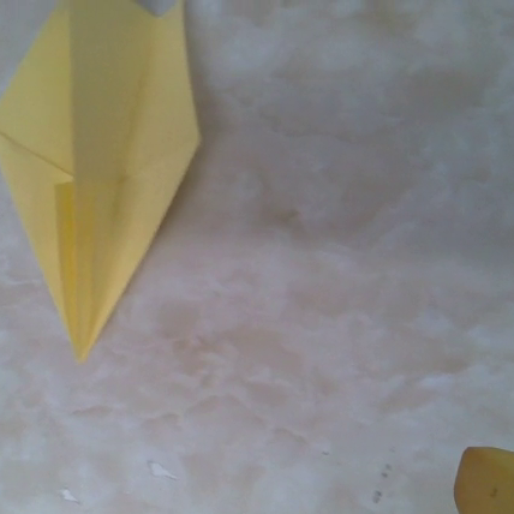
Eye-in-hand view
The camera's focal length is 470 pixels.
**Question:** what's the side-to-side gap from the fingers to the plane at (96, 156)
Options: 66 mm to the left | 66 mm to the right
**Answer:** 66 mm to the left

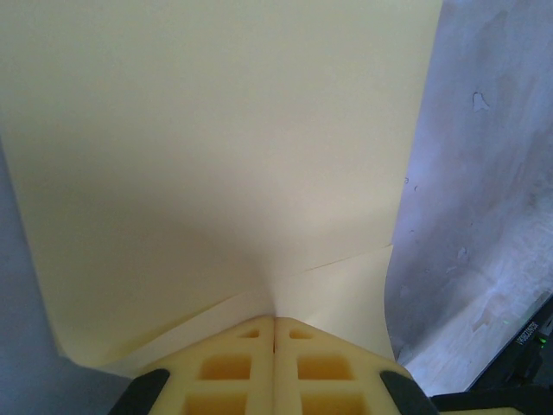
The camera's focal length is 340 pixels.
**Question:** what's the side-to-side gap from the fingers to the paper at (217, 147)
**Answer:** 12 mm to the left

